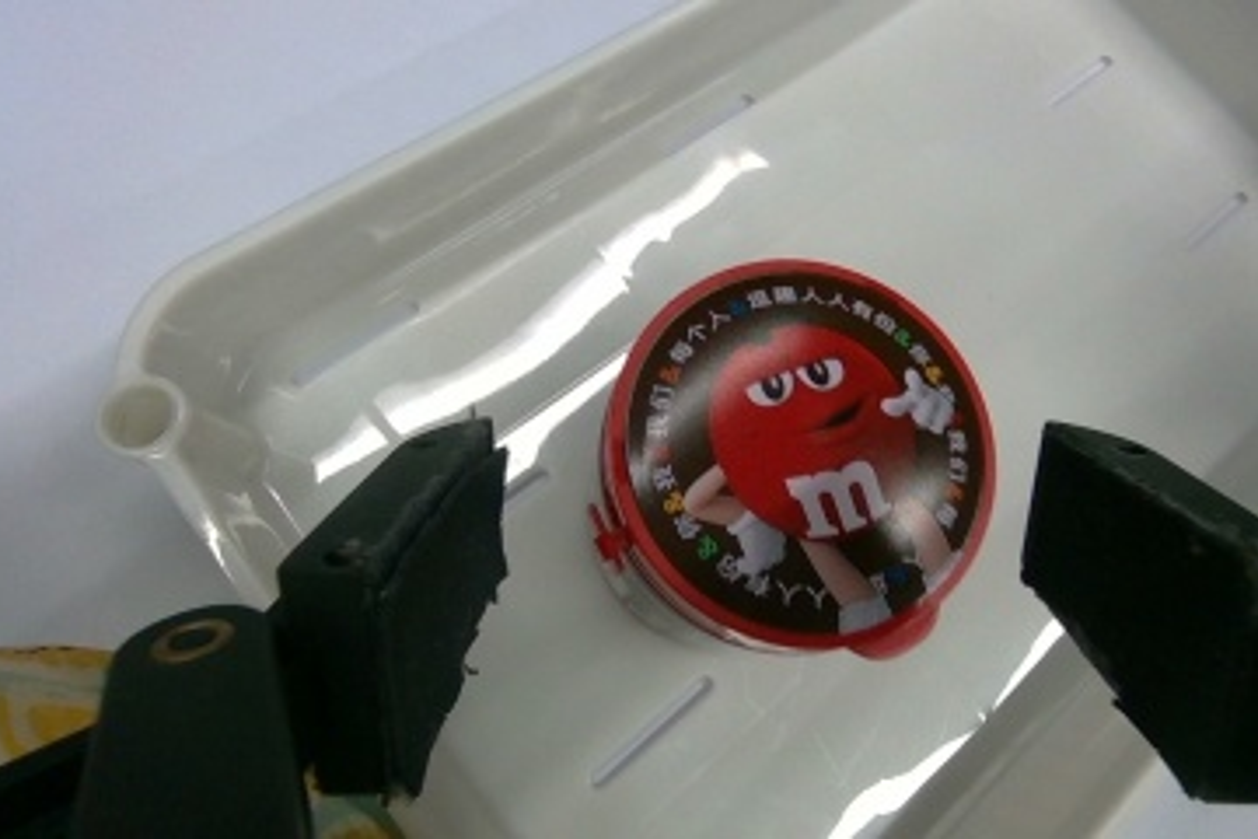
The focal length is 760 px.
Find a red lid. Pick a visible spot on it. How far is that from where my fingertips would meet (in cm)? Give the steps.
Where the fingertips would meet: at (763, 470), depth ≈ 11.4 cm
Red lid: at (798, 452), depth ≈ 12.0 cm
Ahead = object depth - fingertip depth = 12.0 - 11.4 = 0.6 cm
Right of the fingertips ≈ 0.6 cm
Down from the fingertips ≈ -0.2 cm
Total distance = √(ahead² + right² + down²) = √(0.6² + 0.6² + (-0.2)²) = 0.9 cm
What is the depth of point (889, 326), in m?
0.131
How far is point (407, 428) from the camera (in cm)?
19.0
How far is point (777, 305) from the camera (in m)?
0.128
